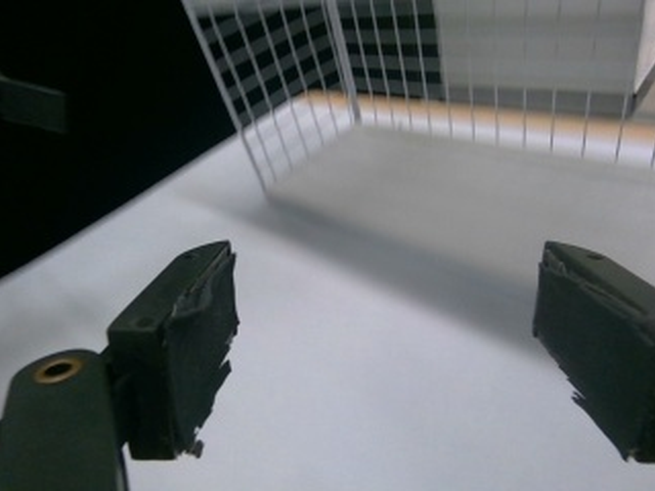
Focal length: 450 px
Prompt: Which is closer to where the photo was taken from, pixel <586, 273> or pixel <27, 316>? Use a full sentence.
Response: Measured from the camera, the closer of pixel <586, 273> and pixel <27, 316> is pixel <586, 273>.

Prompt: What is the distance between the camera and pixel <291, 371>? Answer in centimetres. Use a full sentence.
Response: Pixel <291, 371> is at a depth of 29.6 centimetres.

Prompt: Estimate how far from the lens pixel <549, 334> is. Answer in centimetres. Use a full sentence.
Response: The picture puts pixel <549, 334> at a depth of 9.1 centimetres.

Prompt: what depth is pixel <295, 179> at
Answer in centimetres. Use a full sentence.
Response: The camera's distance to pixel <295, 179> comes out to 46.2 centimetres.

Prompt: how far apart pixel <295, 179> and pixel <586, 273>
Answer in centimetres. Use a full sentence.
Response: A string stretched from pixel <295, 179> to pixel <586, 273> would measure 39.6 centimetres.

Prompt: Quick one: depth of pixel <545, 123>? Answer in centimetres. Use a full sentence.
Response: The depth of pixel <545, 123> is 41.0 centimetres.

Prompt: camera to pixel <179, 156> distance pls
Answer in centimetres. Use a full sentence.
Response: Seen from the camera, pixel <179, 156> lies at a depth of 77.5 centimetres.

Prompt: Tell me the distance between pixel <179, 156> and pixel <27, 316>. Answer in centimetres. Use a full sentence.
Response: Measured in 3D, the distance from pixel <179, 156> to pixel <27, 316> is 41.3 centimetres.

